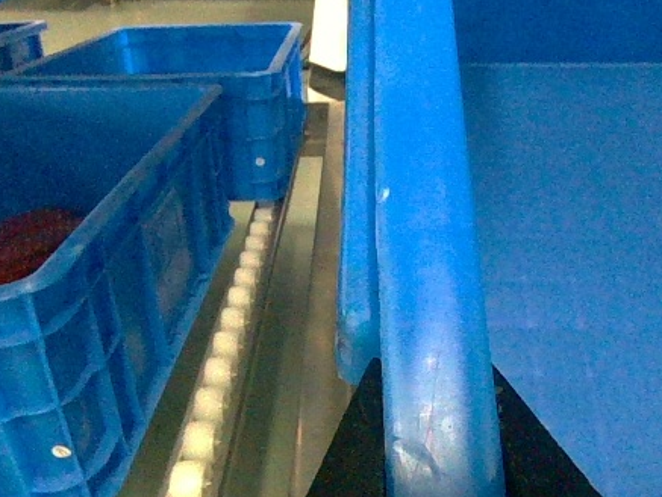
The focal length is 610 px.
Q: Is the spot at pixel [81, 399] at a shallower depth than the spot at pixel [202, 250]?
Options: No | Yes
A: Yes
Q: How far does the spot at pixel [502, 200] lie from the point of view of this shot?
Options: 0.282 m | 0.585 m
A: 0.282 m
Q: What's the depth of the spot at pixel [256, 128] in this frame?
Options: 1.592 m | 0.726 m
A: 0.726 m
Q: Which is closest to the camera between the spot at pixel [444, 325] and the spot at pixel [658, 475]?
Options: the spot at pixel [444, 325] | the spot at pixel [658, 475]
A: the spot at pixel [444, 325]
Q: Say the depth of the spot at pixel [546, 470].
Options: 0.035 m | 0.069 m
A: 0.069 m
